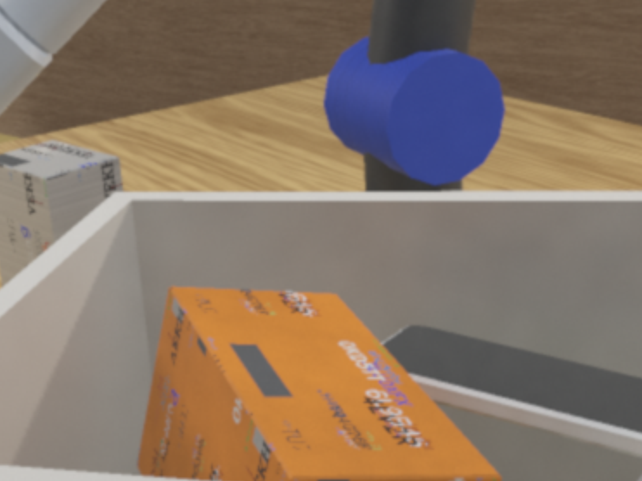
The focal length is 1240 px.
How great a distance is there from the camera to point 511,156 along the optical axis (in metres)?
1.38

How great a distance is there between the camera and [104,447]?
20.67 inches

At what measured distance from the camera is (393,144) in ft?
2.58

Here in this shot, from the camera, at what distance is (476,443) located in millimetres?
558

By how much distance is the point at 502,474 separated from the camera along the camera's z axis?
0.56m

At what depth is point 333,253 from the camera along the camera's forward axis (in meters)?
0.54

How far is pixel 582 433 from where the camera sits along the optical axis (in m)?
0.43
